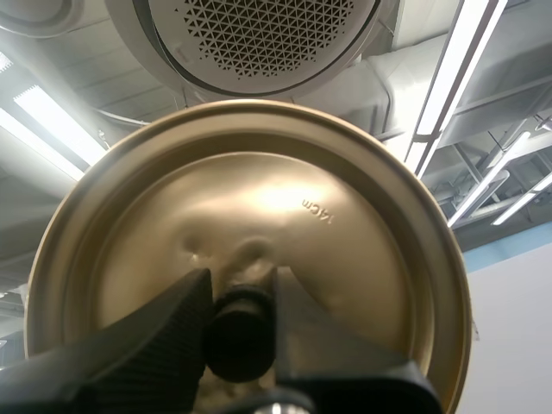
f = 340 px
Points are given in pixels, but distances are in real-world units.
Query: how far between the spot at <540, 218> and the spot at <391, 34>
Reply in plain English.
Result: Measured point to point, the spot at <540, 218> and the spot at <391, 34> are 4.4 metres apart.
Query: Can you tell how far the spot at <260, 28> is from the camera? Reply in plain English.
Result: The camera is separated from the spot at <260, 28> by 1.0 metres.
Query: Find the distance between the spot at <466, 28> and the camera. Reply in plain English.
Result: The distance between the lens and the spot at <466, 28> is 1.4 metres.
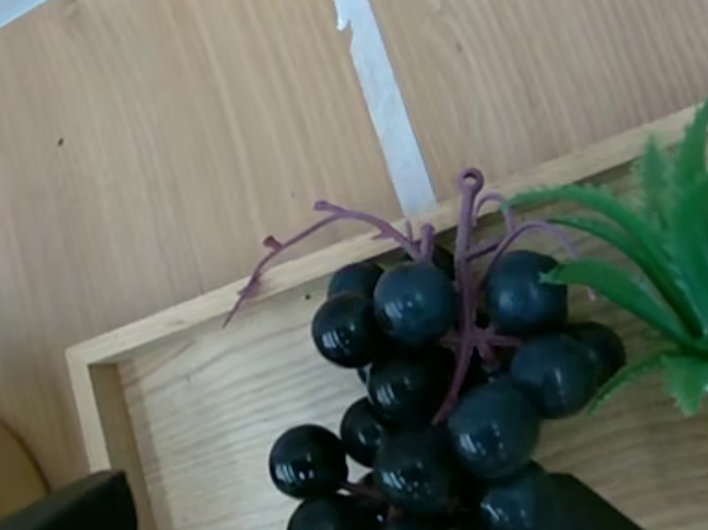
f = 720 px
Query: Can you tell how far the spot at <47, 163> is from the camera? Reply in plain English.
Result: The camera is separated from the spot at <47, 163> by 0.3 metres.
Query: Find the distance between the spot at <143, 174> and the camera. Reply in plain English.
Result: The distance between the lens and the spot at <143, 174> is 0.3 metres.
